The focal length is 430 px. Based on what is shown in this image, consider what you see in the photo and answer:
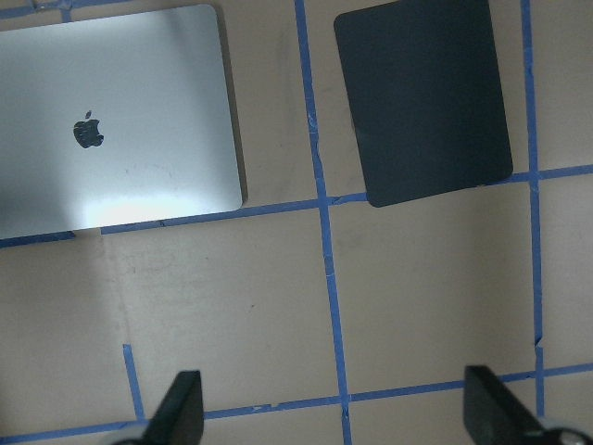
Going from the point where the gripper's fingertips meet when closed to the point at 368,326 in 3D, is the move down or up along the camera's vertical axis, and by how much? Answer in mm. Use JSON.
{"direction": "down", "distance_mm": 65}

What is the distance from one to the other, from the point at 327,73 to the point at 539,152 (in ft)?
0.828

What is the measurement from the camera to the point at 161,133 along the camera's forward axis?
46.6 centimetres

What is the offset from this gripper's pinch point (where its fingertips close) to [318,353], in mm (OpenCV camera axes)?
(12, 98, 353)

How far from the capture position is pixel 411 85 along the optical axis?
1.524 ft

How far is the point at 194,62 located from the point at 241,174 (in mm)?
127

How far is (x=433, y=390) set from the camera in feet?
1.716

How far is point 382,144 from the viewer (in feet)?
1.555

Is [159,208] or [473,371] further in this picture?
[159,208]

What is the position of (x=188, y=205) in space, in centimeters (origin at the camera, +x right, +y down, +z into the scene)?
(-12.2, -1.9, 47.7)

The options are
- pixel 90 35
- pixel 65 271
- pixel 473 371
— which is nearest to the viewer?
pixel 473 371

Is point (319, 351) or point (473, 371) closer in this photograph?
point (473, 371)

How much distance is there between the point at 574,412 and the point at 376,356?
0.261 meters

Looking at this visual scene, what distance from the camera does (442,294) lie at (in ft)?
1.655

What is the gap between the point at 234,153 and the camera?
1.535 ft

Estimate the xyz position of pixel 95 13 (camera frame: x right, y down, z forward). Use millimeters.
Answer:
(-213, -220, 451)

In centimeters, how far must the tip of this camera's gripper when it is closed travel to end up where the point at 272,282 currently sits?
34.1

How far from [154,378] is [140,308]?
8.9 cm

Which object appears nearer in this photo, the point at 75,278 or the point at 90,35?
the point at 90,35

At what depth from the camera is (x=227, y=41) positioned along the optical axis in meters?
0.457

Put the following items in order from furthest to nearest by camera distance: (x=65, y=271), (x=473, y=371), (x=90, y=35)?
(x=65, y=271)
(x=90, y=35)
(x=473, y=371)

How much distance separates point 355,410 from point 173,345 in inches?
9.16

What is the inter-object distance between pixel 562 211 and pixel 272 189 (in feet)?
1.090

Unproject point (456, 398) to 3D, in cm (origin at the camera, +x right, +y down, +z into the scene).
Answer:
(19.3, 21.4, 52.5)

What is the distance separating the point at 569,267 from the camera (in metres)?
0.502

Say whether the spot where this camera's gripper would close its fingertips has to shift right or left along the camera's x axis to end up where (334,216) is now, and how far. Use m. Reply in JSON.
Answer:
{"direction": "right", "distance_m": 0.028}

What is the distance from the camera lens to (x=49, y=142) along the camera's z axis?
0.465 m
